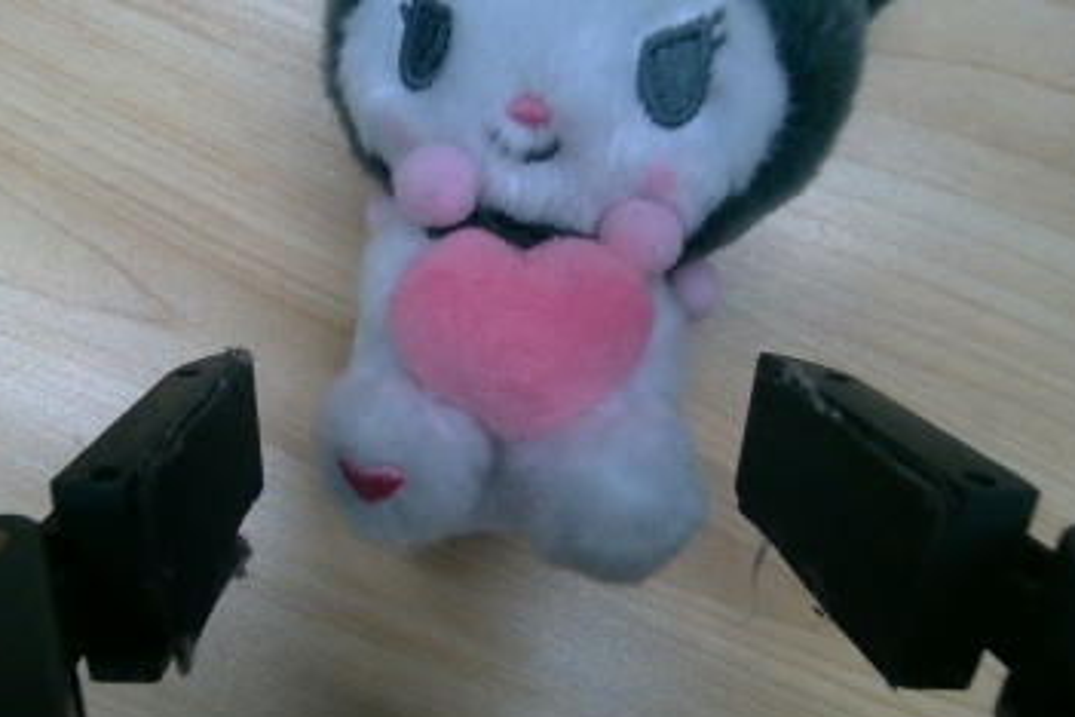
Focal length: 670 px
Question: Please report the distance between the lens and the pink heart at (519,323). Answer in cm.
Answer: About 7.5 centimeters.

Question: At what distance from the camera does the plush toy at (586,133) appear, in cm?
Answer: About 7.6 centimeters.

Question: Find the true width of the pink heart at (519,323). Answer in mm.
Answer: 27 millimeters wide.

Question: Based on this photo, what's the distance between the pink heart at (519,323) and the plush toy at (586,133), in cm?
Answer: Around 2.3 centimeters.

